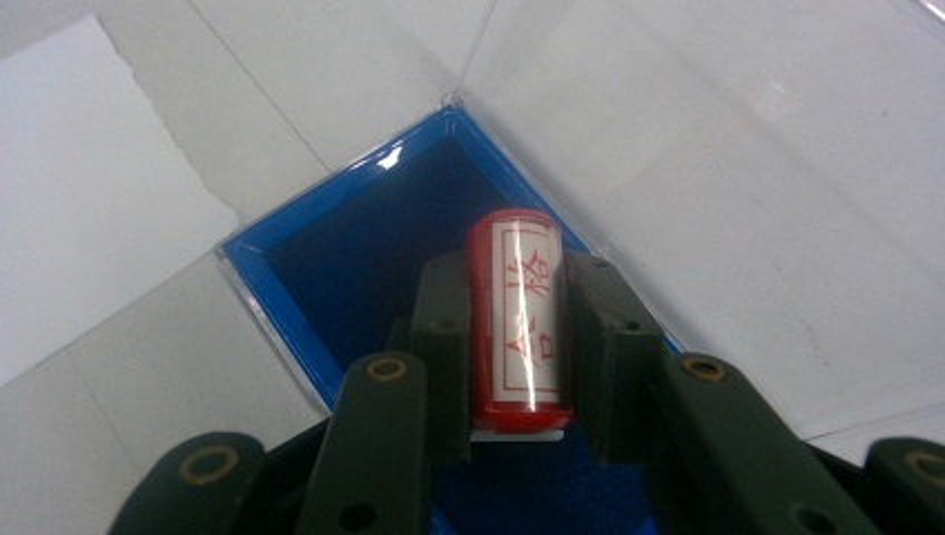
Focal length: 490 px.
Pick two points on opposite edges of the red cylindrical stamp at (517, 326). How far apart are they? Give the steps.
Physical span ≈ 4.2 cm
Edge pixels: (511, 210), (523, 430)
Apparent span = √((523 − 511)² + (430 − 210)²) = 220 px
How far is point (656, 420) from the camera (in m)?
0.072
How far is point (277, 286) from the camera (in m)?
0.131
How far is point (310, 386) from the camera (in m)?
0.137
